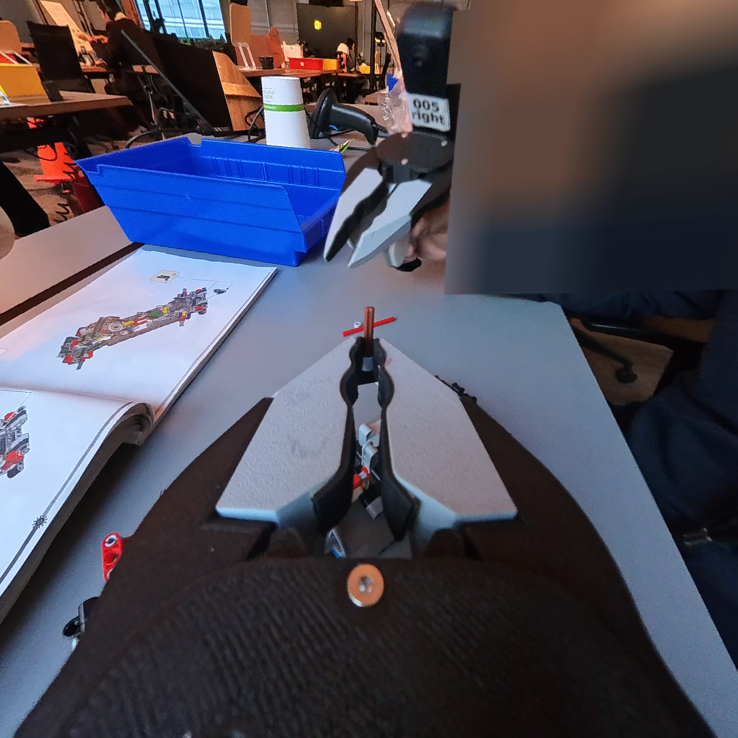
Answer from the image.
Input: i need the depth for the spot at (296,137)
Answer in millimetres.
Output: Roughly 551 mm.
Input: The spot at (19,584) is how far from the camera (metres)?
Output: 0.149 m or so.
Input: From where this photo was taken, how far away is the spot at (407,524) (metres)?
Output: It's 0.076 m away.
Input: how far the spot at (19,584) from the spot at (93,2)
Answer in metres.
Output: Around 7.329 m, point to point.
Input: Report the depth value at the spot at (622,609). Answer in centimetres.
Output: The spot at (622,609) sits about 5.1 cm away.
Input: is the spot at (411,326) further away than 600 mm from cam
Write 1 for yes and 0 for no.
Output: 0
